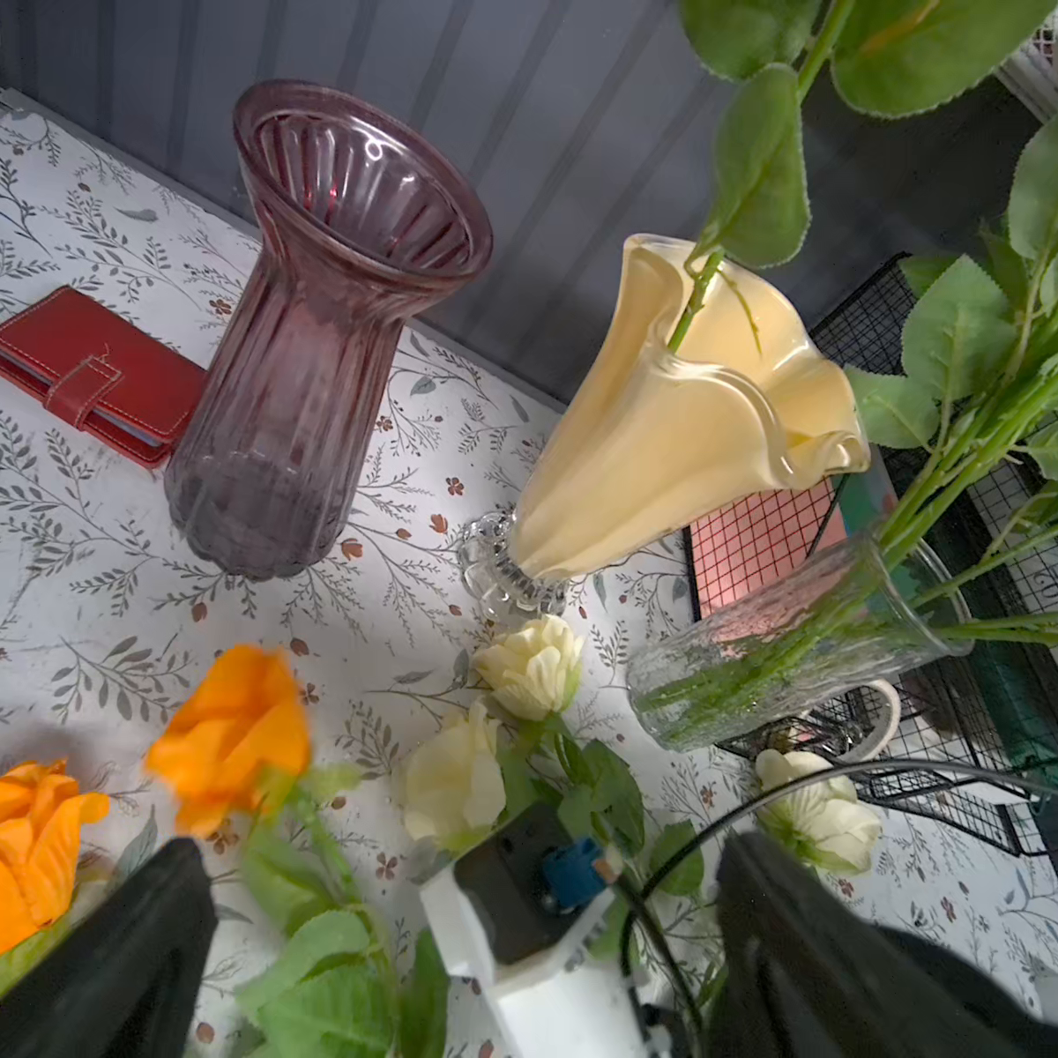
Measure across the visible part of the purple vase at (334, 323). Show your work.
Real size ≈ 21.6 cm
Endpoints: (287, 575), (376, 109)
Size in the image = sqrt((376 - 287)^2 + (575 - 109)^2) = 474 px
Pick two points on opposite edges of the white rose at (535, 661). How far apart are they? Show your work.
Real size ≈ 5.5 cm
Endpoints: (515, 632), (566, 707)
Size in the image = sqrt((566 - 515)^2 + (707 - 632)^2) = 91 px
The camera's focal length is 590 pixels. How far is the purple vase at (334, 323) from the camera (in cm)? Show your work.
Distance from the camera = focal length * real size / size in the image = 590 * 21.6 / 474 = 26.9 cm
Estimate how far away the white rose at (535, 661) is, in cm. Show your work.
Distance from the camera = focal length * real size / size in the image = 590 * 5.5 / 91 = 35.7 cm
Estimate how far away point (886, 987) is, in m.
0.063
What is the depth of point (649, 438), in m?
0.277
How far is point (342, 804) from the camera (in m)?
0.307
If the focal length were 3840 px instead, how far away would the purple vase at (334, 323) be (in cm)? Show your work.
Distance from the camera = focal length * real size / size in the image = 3840 * 21.6 / 474 = 175.0 cm
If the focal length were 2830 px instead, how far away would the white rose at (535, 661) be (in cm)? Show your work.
Distance from the camera = focal length * real size / size in the image = 2830 * 5.5 / 91 = 171.0 cm
